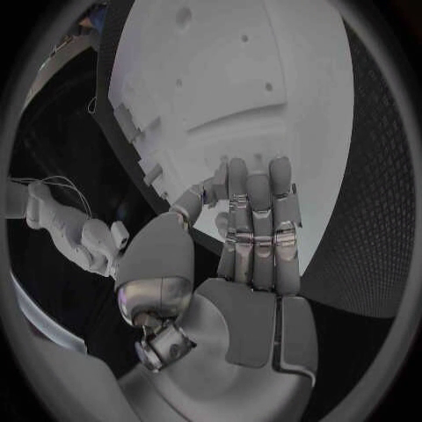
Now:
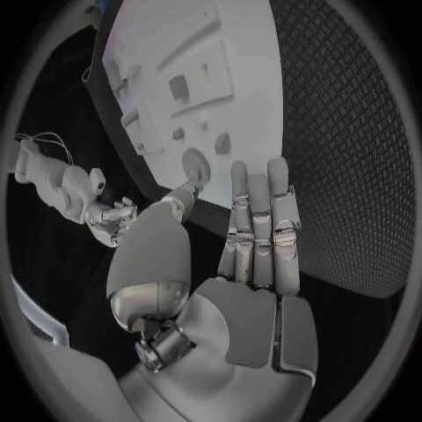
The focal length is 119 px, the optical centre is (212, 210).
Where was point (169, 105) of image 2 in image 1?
[203, 173]
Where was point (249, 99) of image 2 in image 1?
[301, 196]
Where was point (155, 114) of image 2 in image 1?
[183, 173]
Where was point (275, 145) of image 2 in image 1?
[316, 233]
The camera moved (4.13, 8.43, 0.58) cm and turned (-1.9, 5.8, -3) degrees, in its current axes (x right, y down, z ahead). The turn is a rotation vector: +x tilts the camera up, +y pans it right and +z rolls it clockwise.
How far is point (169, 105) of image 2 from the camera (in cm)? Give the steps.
Same point in image 1: (203, 173)
Lens distortion: too large to triangulate
Depth ≈ 15.3 cm
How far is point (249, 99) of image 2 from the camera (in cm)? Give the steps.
Same point in image 1: (301, 196)
Lens distortion: too large to triangulate
Depth ≈ 10.3 cm
